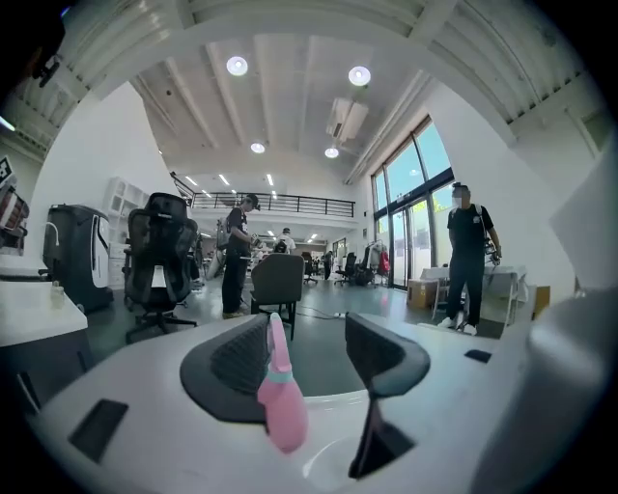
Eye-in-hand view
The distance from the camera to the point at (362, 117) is 327.0 cm.
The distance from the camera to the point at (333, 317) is 177.0 cm.
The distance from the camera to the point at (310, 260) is 488.5 cm.
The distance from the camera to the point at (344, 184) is 619.7 cm.
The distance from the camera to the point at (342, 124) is 363.8 cm.
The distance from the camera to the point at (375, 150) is 414.0 cm.
